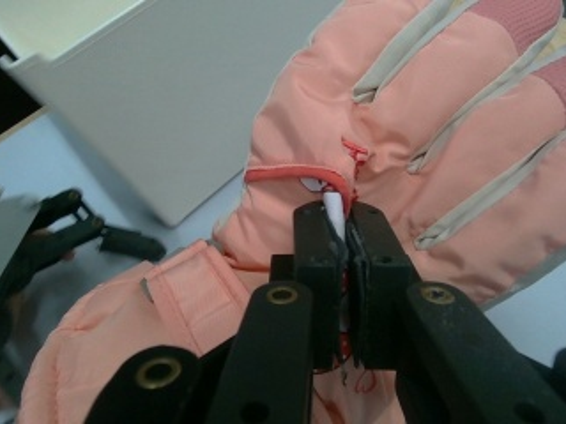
Give a pixel on the glove, and its distance along the optical axis in mm.
Answer: (458,133), 102 millimetres
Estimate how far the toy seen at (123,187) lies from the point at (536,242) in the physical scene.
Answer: I don't see the toy anywhere in the frame.
